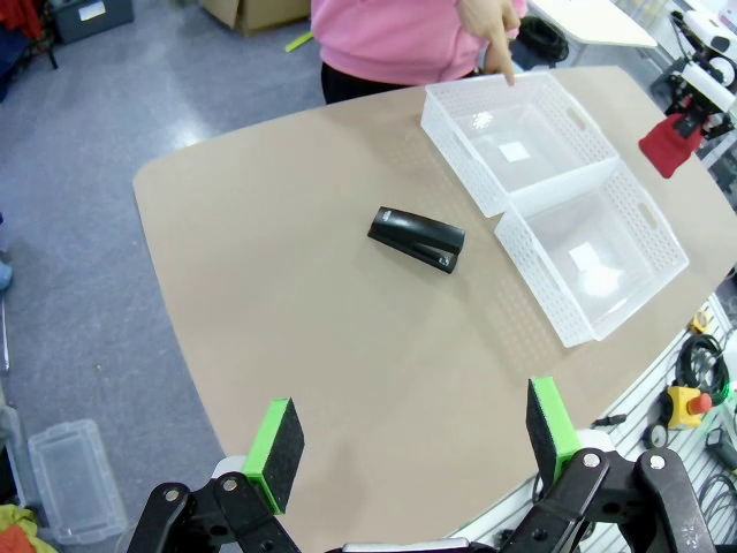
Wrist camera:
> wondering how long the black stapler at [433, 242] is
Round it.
I'd put the black stapler at [433, 242] at 11cm.
